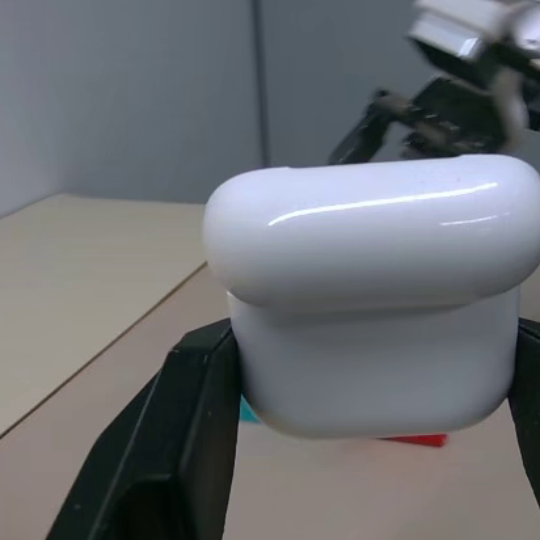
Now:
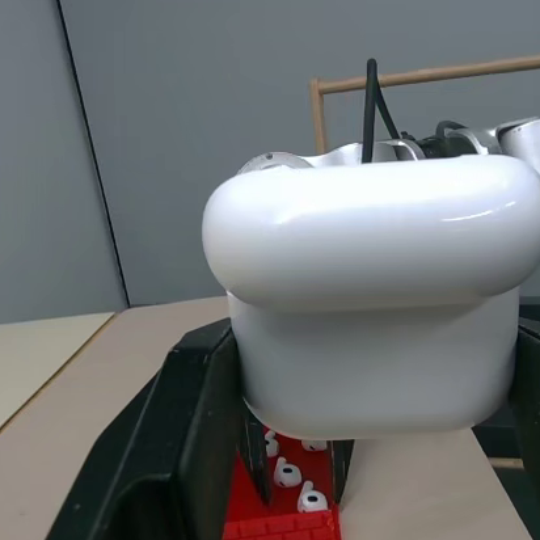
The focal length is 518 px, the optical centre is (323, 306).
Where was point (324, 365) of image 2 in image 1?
moved
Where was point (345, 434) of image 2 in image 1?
moved
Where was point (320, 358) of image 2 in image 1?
moved
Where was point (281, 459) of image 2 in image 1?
hidden
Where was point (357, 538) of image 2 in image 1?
[453, 432]
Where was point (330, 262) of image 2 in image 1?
moved
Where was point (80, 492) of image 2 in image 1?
on the gripper
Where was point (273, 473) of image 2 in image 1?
hidden
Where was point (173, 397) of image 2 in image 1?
on the gripper
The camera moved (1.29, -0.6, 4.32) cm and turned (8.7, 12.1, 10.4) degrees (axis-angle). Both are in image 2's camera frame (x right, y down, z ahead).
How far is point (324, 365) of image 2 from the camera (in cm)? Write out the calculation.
Match in image 1: it moved, so can't triangulate
Depth ≈ 8.6 cm
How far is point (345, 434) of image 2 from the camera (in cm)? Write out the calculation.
Match in image 1: it moved, so can't triangulate
Depth ≈ 9.2 cm
